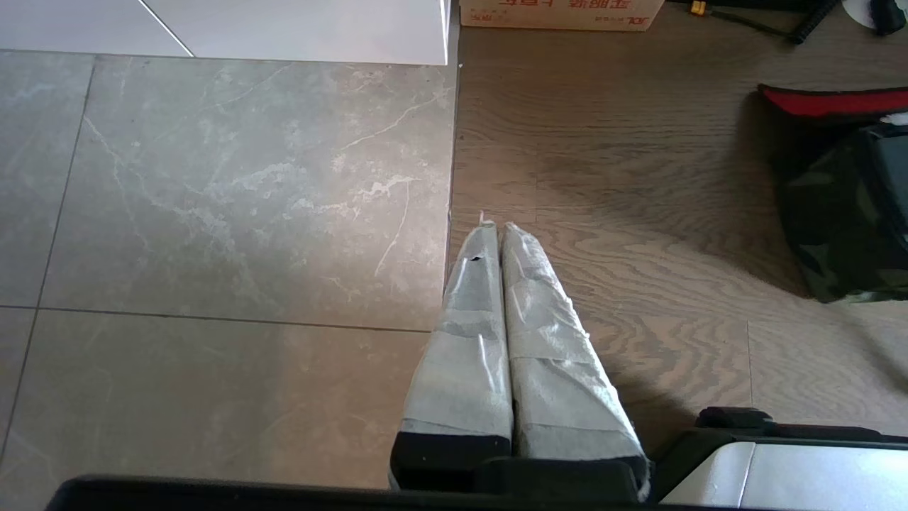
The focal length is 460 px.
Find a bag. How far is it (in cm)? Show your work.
Position in the image: (845, 213)
Opposite edges: (842, 139), (842, 299)
Apparent span = 299 - 139 = 160 px
Physical span ≈ 21.1 cm
Depth = focal length × physical span / apparent span = 460 × 21.1 / 160 = 60.7 cm
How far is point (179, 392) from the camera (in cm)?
66.0
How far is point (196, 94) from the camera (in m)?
0.757
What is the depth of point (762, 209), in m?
0.696
